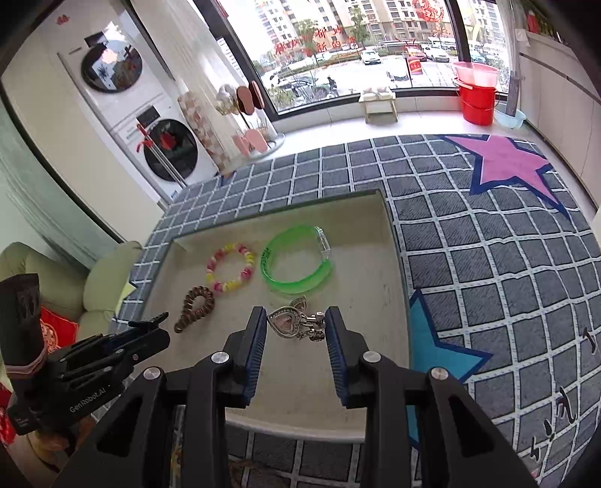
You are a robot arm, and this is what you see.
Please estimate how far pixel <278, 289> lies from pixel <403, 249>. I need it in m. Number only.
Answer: 0.123
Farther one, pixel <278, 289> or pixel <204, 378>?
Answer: pixel <278, 289>
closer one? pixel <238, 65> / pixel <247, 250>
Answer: pixel <247, 250>
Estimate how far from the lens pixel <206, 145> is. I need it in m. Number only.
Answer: 1.639
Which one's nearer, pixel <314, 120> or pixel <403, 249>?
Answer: pixel <403, 249>
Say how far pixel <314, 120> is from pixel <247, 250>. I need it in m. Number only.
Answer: 1.845
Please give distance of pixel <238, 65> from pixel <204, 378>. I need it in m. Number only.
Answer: 2.095
